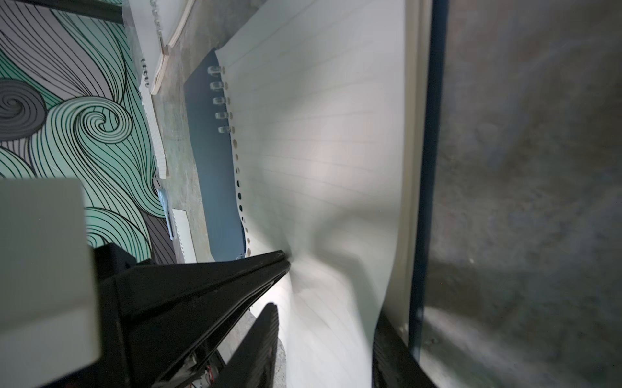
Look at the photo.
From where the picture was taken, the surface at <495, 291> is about 7.0 centimetres away.
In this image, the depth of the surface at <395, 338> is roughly 7.3 centimetres.
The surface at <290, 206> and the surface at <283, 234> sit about 2.4 centimetres from each other.
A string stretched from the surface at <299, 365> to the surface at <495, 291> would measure 14.5 centimetres.
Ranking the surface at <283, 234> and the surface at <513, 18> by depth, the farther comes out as the surface at <283, 234>.
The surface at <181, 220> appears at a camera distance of 44.0 centimetres.
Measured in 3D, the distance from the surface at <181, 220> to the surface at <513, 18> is 50.9 centimetres.
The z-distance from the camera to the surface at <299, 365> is 16.0 centimetres.
